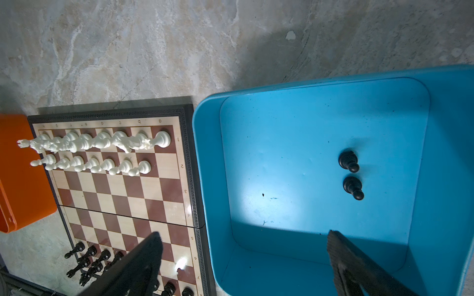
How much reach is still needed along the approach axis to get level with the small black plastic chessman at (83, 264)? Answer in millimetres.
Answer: Looks like 119mm.
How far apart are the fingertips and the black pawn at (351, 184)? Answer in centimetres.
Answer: 11.9cm away.
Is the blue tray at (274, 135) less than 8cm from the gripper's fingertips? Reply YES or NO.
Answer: NO
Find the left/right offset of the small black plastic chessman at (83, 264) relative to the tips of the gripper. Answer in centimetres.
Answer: Close to 28.7cm left.
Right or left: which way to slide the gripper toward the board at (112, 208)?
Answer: Left for the board at (112, 208).
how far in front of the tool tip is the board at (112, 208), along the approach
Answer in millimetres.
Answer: Approximately 127mm.
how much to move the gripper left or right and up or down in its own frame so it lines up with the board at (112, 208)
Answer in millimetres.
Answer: Move the gripper 197mm left and 107mm down.
